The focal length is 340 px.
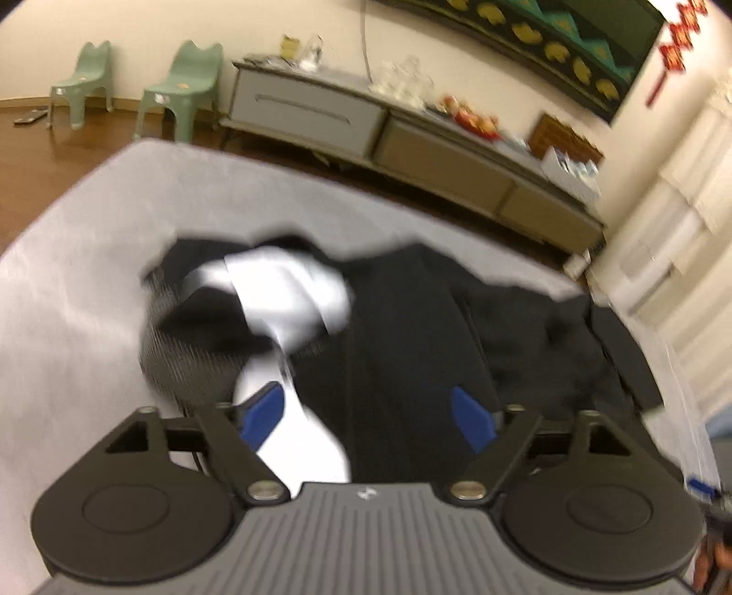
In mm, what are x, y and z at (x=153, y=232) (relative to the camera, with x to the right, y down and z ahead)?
(-247, -93, 336)

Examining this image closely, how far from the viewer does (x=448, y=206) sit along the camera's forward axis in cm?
156.7

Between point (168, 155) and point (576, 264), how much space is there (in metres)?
1.910

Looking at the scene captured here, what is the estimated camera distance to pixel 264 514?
54 millimetres

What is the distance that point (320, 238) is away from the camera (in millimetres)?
423

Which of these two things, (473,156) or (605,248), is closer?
(473,156)

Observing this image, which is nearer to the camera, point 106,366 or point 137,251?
point 106,366

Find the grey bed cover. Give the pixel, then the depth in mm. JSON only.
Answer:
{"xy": [82, 284], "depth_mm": 259}

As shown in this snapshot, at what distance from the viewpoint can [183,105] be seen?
1153 millimetres

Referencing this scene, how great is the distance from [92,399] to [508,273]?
57.7 cm

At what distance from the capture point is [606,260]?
5.360ft

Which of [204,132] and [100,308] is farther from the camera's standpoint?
[204,132]

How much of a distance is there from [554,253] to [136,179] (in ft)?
6.239

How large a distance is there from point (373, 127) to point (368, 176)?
31.7 centimetres

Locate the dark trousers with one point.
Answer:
(411, 320)

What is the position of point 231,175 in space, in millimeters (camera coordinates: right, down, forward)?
(-201, -202, 454)

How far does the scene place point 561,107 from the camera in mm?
1301

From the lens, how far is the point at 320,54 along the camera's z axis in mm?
1199

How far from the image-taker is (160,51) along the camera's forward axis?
118.2cm
